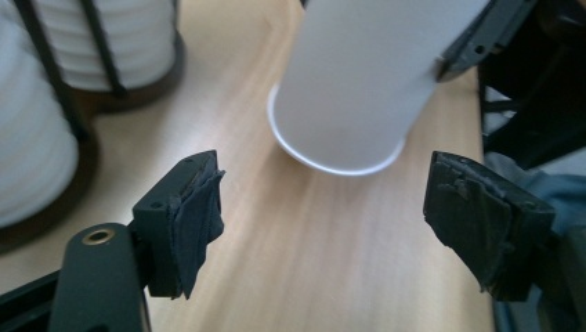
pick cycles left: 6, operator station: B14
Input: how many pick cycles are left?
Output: 6 pick cycles
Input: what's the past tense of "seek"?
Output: sought
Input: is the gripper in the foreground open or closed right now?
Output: It's open
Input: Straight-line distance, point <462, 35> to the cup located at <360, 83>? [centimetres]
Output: 4.0 cm
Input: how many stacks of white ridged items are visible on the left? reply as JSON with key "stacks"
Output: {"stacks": 2}
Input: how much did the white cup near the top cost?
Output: Can't tell the cup's price from a photo.
